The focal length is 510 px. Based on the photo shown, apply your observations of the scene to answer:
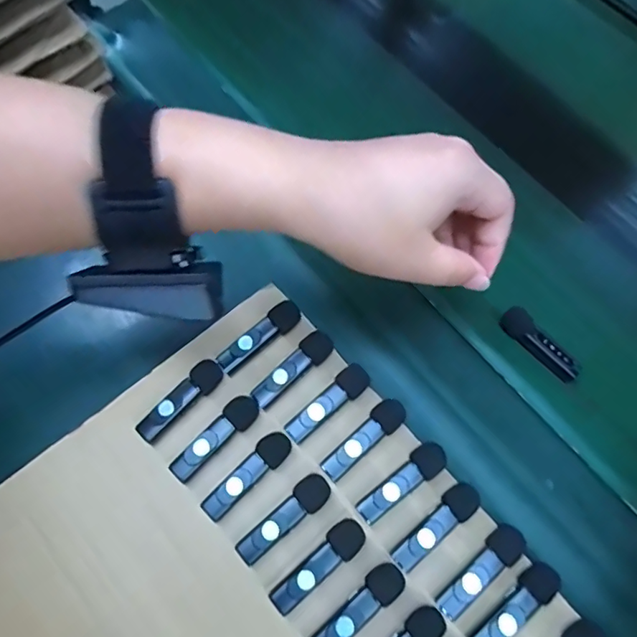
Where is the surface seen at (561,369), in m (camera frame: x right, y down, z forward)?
(0.171, 0.036, 0.358)

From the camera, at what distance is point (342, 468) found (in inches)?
12.40

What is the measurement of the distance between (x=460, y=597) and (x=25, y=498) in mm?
264

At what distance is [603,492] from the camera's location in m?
0.337

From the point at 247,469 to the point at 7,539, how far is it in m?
0.147

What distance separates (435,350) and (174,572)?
23.3 cm

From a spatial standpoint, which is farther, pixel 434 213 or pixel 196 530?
pixel 196 530

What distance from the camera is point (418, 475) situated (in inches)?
12.40

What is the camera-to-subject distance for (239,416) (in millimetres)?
324

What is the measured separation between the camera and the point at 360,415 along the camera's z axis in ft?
1.090

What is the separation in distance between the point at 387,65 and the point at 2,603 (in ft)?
2.491

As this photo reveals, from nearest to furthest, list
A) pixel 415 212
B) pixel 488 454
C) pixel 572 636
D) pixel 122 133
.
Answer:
pixel 122 133 → pixel 415 212 → pixel 572 636 → pixel 488 454

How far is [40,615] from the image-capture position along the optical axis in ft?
0.989

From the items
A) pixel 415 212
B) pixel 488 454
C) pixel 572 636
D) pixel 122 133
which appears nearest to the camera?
pixel 122 133

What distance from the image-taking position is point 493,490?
340 millimetres

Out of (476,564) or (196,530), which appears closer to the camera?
(476,564)

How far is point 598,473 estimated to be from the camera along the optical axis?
13.55 inches

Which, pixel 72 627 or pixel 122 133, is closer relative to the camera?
pixel 122 133

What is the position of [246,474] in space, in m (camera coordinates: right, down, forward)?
(-0.044, 0.094, 0.307)

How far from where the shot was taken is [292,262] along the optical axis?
359 mm

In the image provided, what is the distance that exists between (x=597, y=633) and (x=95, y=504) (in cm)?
30.7

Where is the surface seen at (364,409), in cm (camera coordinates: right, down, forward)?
(3.0, 6.0, 33.5)

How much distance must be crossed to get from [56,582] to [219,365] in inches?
6.37
